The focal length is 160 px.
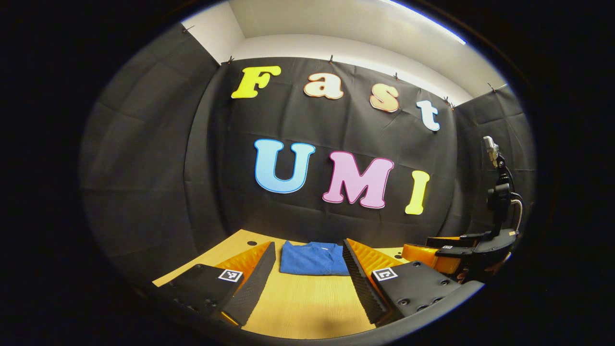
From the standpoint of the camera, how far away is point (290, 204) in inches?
32.49

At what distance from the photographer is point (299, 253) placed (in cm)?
68.1

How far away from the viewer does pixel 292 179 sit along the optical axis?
80.9cm

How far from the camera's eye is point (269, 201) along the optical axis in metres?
0.832

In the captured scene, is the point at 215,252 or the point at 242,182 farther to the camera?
the point at 242,182

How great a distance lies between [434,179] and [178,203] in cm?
160.4

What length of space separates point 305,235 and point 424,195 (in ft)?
2.603

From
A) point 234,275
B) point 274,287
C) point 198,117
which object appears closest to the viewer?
point 234,275

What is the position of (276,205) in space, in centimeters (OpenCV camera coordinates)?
(-16.8, 18.7, 83.2)

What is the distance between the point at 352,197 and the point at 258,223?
22.81 inches

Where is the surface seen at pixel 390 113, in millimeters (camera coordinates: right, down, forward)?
(520, -445, 777)

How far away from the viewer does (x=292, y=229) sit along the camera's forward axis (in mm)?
850

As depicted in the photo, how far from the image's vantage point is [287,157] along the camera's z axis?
31.95 inches

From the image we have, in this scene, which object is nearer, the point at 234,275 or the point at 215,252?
the point at 234,275

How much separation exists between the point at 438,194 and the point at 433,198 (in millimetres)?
65

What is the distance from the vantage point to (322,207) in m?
0.814

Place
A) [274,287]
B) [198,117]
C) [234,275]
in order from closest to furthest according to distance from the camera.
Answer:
1. [234,275]
2. [274,287]
3. [198,117]

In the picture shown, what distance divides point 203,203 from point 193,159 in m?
0.321

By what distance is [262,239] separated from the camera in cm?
80.5

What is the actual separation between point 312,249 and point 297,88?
1.080m

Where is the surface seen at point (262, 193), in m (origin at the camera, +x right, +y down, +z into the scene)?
(-0.252, 0.108, 0.831)

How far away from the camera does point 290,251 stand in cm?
69.5
